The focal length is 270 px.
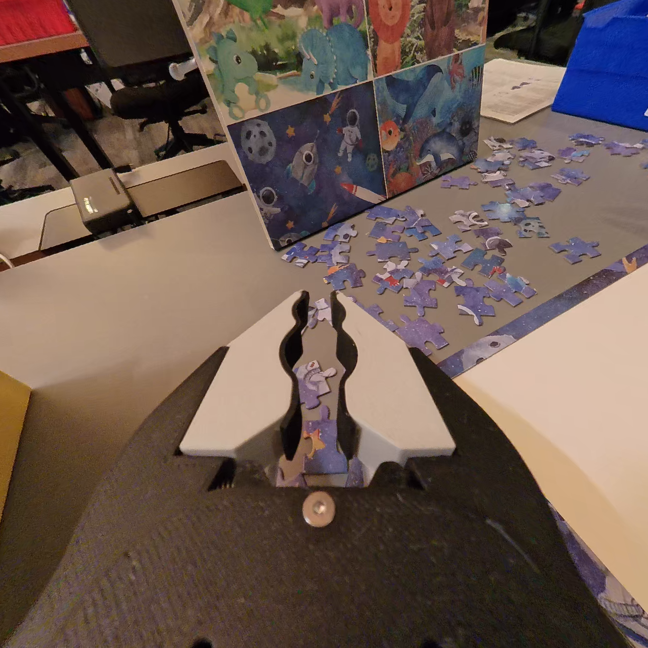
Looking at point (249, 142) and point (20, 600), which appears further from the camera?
point (249, 142)

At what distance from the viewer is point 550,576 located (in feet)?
0.149

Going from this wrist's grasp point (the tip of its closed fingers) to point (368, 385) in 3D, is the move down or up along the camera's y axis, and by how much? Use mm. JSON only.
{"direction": "down", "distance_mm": 33}

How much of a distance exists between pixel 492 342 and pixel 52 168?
3.291 m

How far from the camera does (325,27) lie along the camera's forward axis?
223 mm

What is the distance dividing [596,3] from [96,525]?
2.501 m

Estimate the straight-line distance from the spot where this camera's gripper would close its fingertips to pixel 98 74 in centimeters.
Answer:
167.9

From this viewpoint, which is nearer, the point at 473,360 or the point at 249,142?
the point at 473,360

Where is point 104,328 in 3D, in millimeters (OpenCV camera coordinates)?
(-197, 4, 244)

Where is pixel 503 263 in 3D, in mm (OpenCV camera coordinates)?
(165, -56, 251)

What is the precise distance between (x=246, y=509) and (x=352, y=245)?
265 mm

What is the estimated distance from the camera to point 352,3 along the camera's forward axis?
0.225 meters

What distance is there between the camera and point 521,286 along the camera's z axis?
0.763ft

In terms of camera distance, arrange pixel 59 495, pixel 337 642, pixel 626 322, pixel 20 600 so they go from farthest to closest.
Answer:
1. pixel 626 322
2. pixel 59 495
3. pixel 20 600
4. pixel 337 642

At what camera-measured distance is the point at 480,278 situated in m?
0.242

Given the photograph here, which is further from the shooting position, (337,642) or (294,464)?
(294,464)

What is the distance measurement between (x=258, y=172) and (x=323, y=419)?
21.7 centimetres

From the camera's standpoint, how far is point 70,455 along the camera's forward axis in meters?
0.181

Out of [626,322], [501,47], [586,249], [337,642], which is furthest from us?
[501,47]

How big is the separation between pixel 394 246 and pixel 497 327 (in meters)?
0.121

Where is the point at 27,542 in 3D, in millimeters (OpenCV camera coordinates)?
(-169, 124, 155)

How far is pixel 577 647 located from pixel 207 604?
0.168ft

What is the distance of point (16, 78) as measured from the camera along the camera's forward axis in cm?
208.3

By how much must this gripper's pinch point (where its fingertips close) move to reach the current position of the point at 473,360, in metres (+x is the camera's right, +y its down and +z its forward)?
(0.108, 0.041, 0.044)

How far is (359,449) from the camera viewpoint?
2.86 inches

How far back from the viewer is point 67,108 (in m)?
1.241

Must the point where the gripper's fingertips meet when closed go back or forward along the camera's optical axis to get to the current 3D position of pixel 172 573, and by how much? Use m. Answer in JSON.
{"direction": "back", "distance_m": 0.110}
